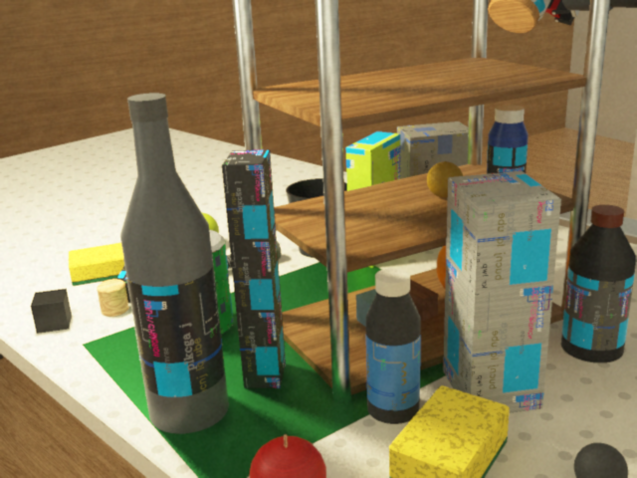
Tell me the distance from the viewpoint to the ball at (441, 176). ~0.776 m.
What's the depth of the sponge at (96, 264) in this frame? ~0.958 m.
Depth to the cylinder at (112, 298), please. ~0.866 m.
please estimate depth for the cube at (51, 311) ~0.839 m.
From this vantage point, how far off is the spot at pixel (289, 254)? ~1.026 m.
